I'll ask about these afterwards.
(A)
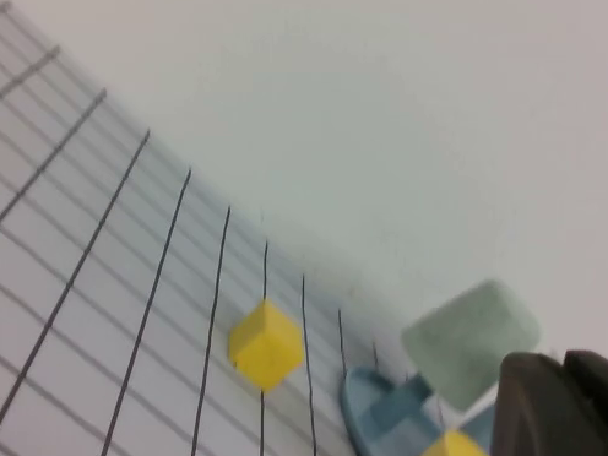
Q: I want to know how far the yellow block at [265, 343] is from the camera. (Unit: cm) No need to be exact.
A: about 46 cm
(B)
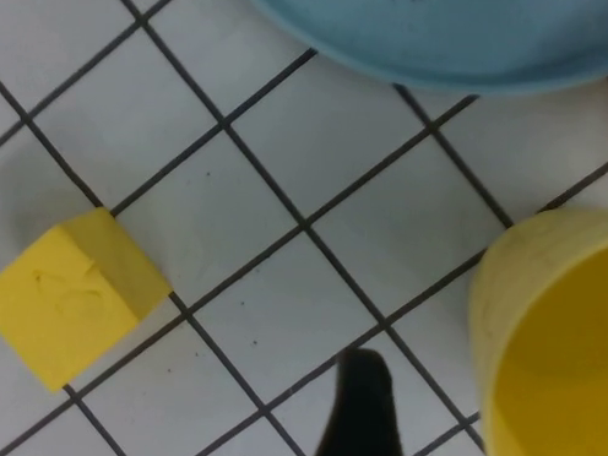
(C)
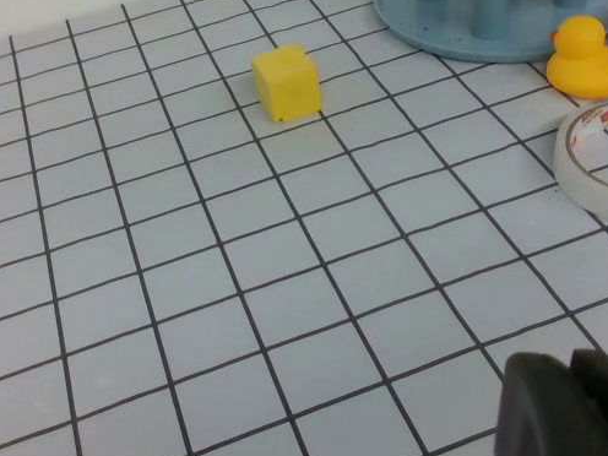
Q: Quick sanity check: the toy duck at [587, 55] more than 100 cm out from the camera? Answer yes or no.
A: no
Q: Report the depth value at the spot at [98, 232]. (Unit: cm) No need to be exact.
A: about 44 cm
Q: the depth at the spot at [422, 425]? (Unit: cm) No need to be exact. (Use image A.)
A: about 65 cm
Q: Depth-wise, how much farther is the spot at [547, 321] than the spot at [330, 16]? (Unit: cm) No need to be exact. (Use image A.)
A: about 14 cm
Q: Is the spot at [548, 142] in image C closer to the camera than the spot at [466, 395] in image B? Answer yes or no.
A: no
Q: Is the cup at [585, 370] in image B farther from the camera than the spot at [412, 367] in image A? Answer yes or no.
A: no
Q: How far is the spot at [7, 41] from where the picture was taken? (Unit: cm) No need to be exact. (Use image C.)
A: about 61 cm
